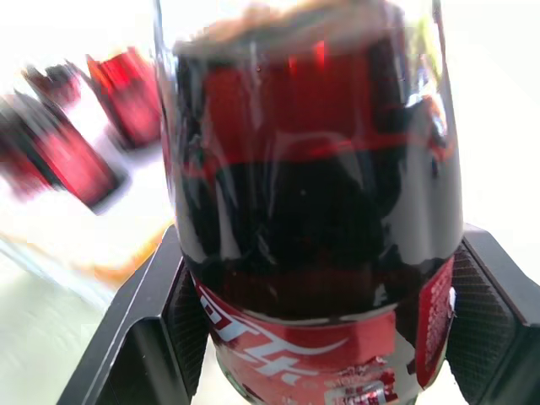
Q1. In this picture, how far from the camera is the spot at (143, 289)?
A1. 2.5 inches

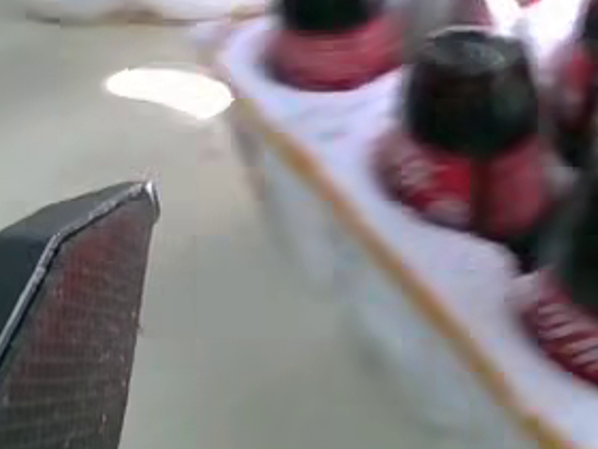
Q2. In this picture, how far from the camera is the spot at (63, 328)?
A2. 2.9 inches

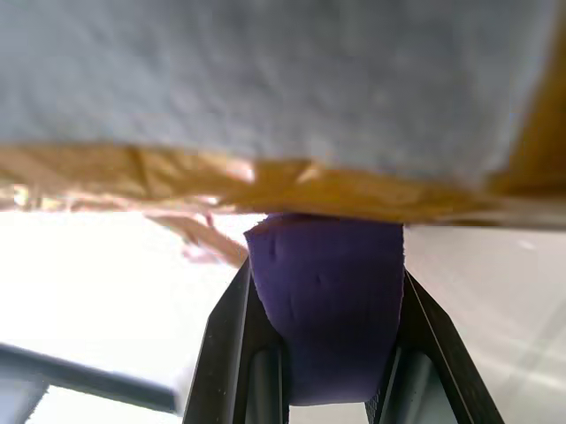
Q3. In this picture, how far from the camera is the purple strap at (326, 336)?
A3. 2.5 inches

